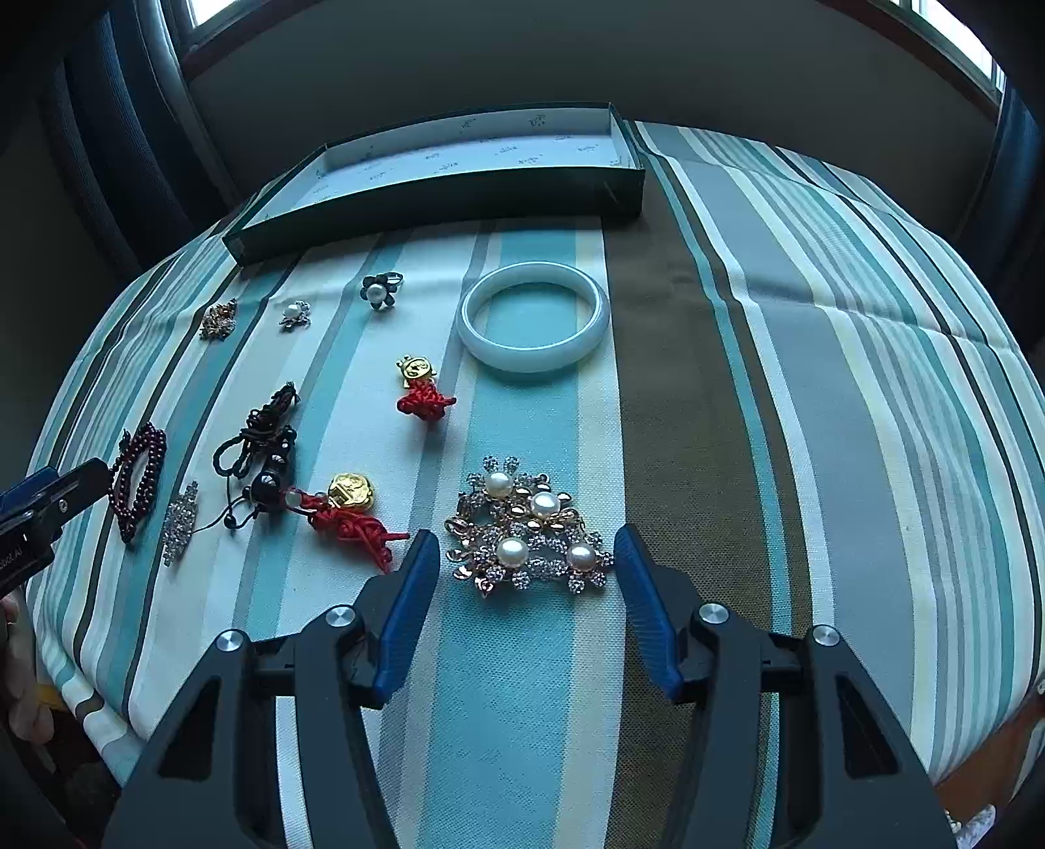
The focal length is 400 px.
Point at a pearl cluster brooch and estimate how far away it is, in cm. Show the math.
Position in the image: (520, 531)
Edges: (446, 527), (584, 523)
Size in pixels = √((584 − 446)² + (527 − 523)²) = 138 px
Physical size ≈ 4.6 cm
Distance = focal length × physical size ÷ size in pixels = 400 × 4.6 ÷ 138 = 13.3 cm
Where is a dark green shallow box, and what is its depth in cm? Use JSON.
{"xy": [556, 157], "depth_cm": 29.0}
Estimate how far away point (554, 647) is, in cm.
11.2
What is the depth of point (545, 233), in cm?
22.2
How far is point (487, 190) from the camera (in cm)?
21.9
